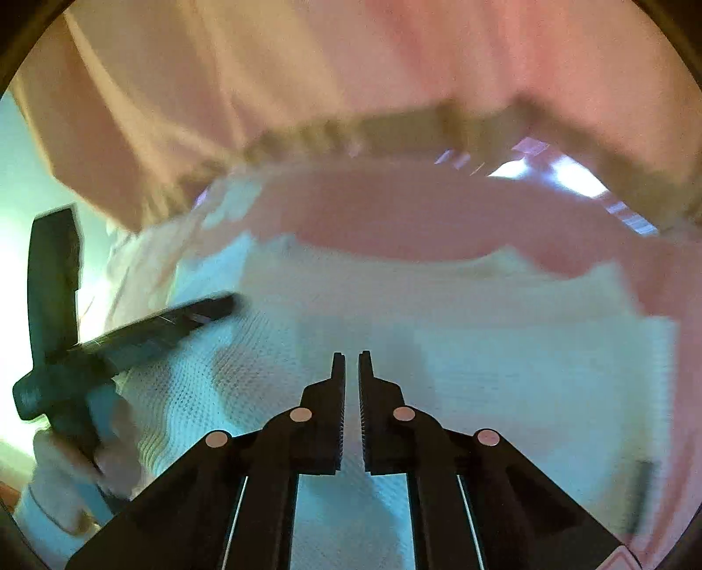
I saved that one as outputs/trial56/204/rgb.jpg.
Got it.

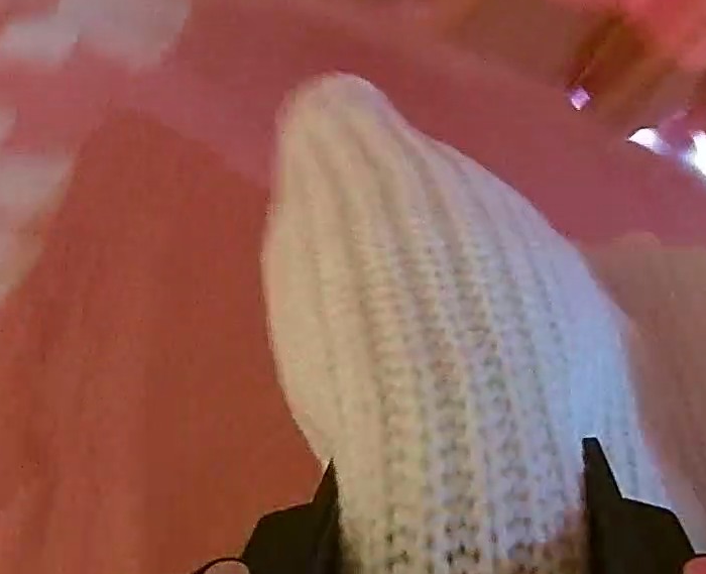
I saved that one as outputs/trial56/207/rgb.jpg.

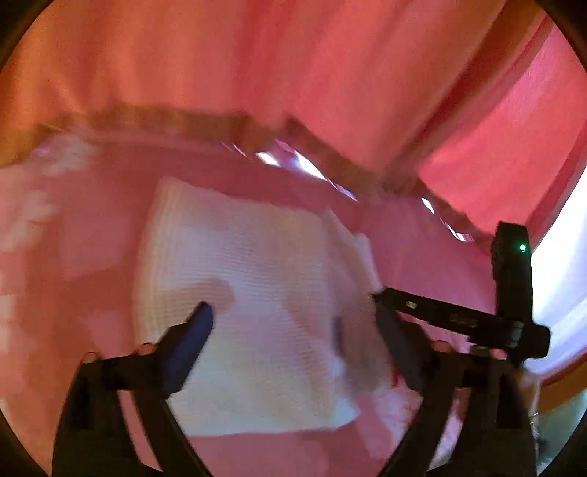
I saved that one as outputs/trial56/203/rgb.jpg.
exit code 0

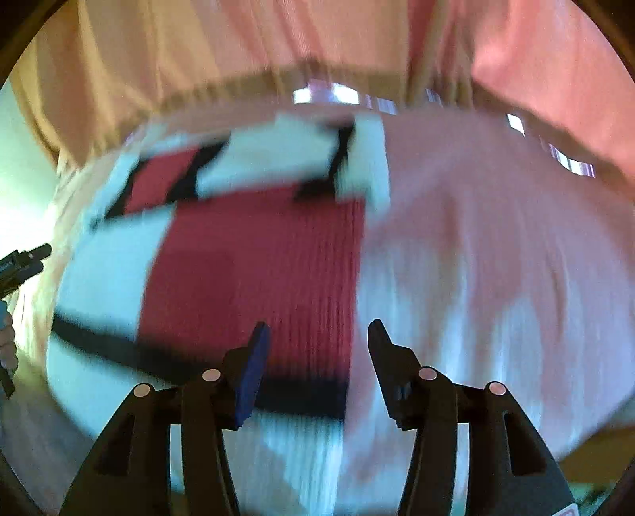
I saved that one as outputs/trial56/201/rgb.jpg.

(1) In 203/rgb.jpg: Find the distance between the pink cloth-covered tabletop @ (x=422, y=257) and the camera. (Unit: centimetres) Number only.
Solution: 43.4
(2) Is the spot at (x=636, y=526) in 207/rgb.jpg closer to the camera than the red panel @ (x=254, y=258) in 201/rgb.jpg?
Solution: yep
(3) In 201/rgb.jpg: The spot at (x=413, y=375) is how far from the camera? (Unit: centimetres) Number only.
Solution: 7.6
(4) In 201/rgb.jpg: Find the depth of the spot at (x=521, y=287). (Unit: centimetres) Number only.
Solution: 18.2
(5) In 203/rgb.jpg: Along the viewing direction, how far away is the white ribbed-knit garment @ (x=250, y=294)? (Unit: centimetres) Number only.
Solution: 21.5
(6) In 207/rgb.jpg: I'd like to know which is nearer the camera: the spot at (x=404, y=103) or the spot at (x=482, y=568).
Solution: spot at (x=482, y=568)
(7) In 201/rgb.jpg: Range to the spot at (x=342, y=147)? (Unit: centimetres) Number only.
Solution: 25.8
